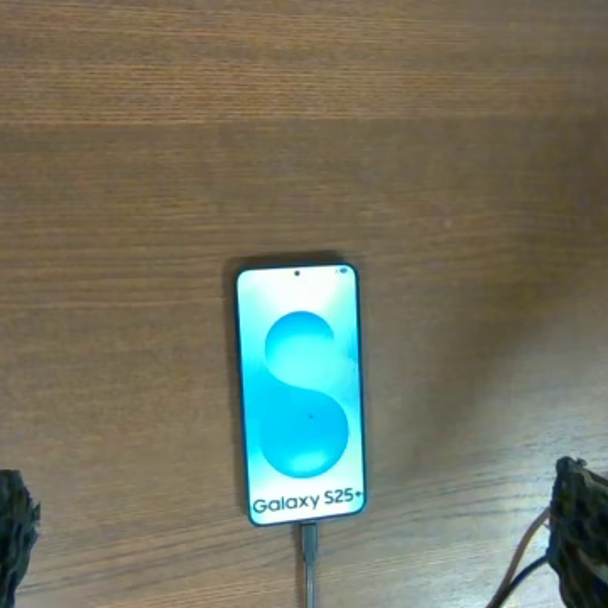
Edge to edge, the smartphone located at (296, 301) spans 73 mm.
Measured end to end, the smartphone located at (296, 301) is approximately 156 mm.
